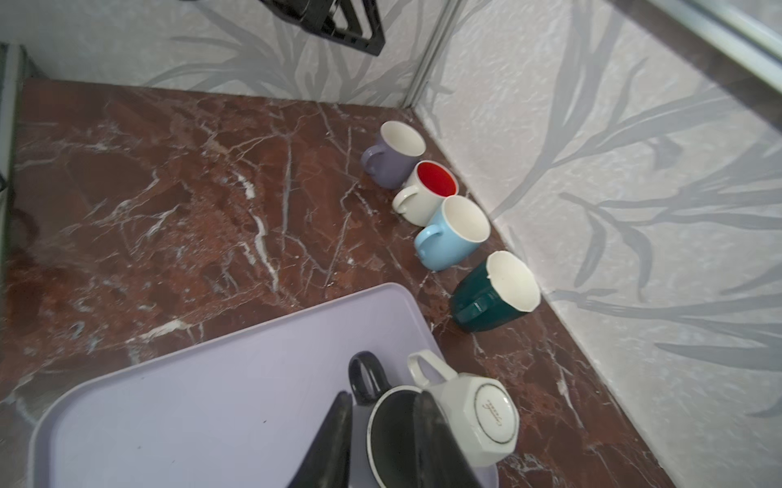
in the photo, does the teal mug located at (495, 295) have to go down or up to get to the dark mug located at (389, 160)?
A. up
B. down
A
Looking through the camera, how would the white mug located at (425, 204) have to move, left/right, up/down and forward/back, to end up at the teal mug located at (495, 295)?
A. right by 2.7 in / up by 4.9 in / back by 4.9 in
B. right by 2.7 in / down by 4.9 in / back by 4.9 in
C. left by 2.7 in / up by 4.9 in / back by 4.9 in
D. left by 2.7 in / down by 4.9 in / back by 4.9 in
B
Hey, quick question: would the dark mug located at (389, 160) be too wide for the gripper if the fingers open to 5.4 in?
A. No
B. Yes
A
